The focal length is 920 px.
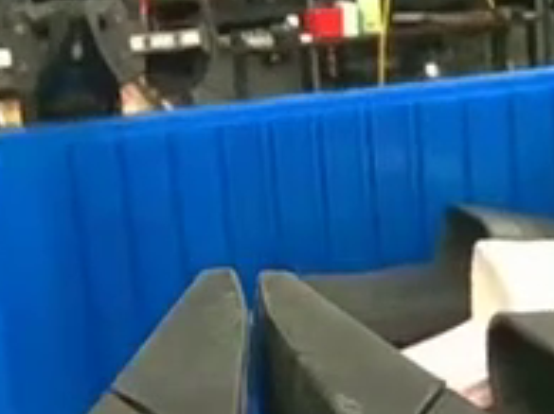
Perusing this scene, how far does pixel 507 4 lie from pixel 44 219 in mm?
5514

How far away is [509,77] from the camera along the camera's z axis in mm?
617

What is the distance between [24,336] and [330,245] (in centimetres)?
20.3

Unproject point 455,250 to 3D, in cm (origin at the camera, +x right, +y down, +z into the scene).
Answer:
(10.9, 2.6, 59.4)

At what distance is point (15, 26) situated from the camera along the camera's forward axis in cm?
54.6

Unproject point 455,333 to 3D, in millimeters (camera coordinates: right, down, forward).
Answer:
(88, 63, 482)

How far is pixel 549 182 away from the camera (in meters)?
0.620

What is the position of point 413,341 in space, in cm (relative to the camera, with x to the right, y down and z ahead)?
(7.2, 7.2, 51.4)

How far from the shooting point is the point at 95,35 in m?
0.533

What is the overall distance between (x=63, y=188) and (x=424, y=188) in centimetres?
22.9

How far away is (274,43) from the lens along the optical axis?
546.4 centimetres

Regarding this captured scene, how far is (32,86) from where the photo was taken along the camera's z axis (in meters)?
0.535

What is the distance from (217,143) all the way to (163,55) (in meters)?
0.067

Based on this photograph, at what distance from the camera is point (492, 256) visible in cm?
48.8

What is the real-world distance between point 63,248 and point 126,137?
0.079 meters

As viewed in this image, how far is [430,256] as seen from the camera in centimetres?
61.3

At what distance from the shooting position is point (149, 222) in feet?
1.905
